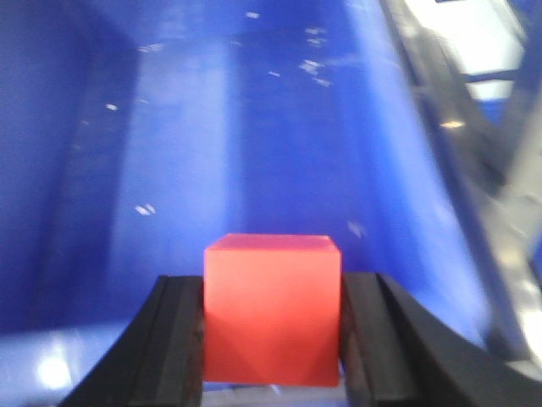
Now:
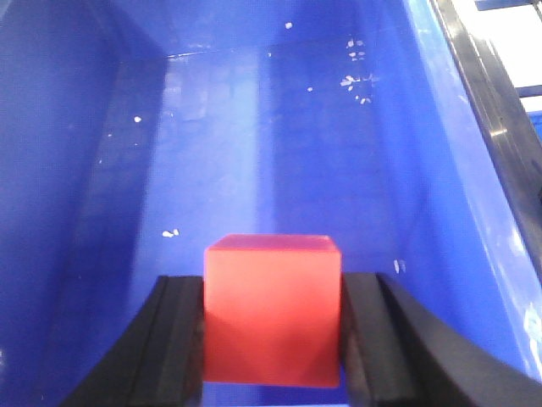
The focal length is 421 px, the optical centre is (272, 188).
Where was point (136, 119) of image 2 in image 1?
[111, 107]
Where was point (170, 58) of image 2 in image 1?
[141, 49]
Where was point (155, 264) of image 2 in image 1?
[134, 239]
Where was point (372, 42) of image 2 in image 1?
[329, 30]
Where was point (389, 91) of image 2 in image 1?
[343, 70]
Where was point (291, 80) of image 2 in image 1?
[257, 66]
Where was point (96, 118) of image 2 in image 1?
[72, 107]
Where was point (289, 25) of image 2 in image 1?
[253, 15]
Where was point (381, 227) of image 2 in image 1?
[342, 195]
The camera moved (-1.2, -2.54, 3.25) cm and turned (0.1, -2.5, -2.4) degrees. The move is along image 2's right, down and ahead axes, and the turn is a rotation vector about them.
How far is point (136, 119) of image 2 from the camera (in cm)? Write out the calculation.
Same point in image 1: (111, 107)
Lens distortion: small
With the camera's turn undone = (111, 107) rotated by (-0.1, 2.5, 2.4) degrees = (135, 103)
Parallax in y = 103 − 119 = -16 px
Pixels from centre = 103 − 188 = -85 px
Depth = (focal length × move down − pixels from centre × move ahead) ÷ parallax = (421 × (-2.54) − (-85) × 3.25) ÷ (-16) = (-1069.34 − (-276.25)) ÷ (-16) = -793.09 ÷ (-16) = 49.6 cm
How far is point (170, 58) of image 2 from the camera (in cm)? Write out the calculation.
Same point in image 1: (141, 49)
Lens distortion: small
With the camera's turn undone = (141, 49) rotated by (-0.1, 2.5, 2.4) degrees = (167, 47)
Parallax in y = 47 − 58 = -11 px
Pixels from centre = 47 − 188 = -141 px
Depth = (focal length × move down − pixels from centre × move ahead) ÷ parallax = (421 × (-2.54) − (-141) × 3.25) ÷ (-11) = (-1069.34 − (-458.25)) ÷ (-11) = -611.09 ÷ (-11) = 55.6 cm
